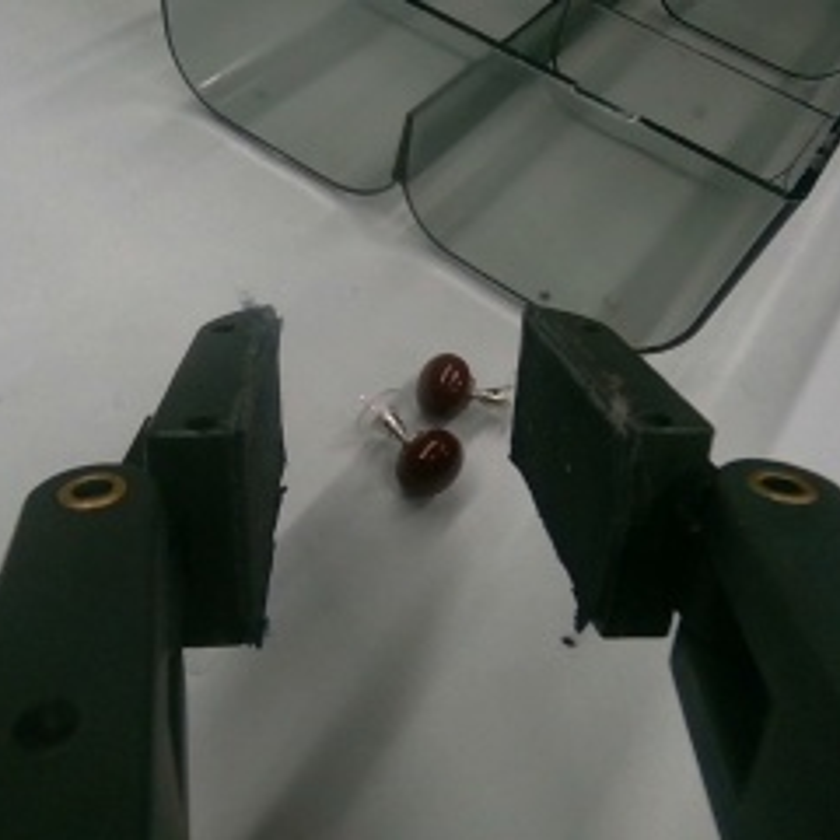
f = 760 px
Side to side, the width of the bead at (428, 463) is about 1 centimetre.
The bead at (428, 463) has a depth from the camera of 12 centimetres.
